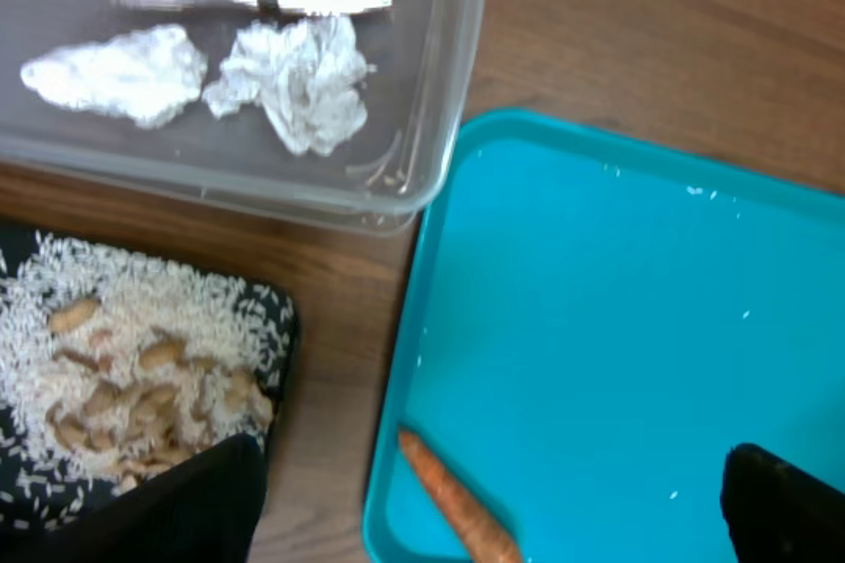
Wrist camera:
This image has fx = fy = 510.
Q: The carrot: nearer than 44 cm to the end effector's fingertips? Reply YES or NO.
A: YES
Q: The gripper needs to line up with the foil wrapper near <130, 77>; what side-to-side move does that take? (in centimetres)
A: left by 16.9
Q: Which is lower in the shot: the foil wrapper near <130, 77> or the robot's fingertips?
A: the robot's fingertips
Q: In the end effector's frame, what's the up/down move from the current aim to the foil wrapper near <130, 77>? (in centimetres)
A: up by 5.5
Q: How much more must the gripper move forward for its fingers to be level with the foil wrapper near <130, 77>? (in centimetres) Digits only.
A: 18.0
